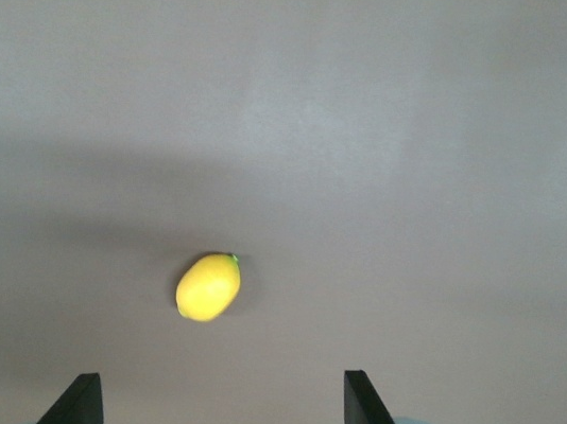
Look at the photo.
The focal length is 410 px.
Is the yellow fruit at pixel (209, 286) leftwards compared to the claw? yep
Along the gripper's axis, how far is the yellow fruit at pixel (209, 286) ahead of the jaws in mm? A rough figure will do. Just the number. 289
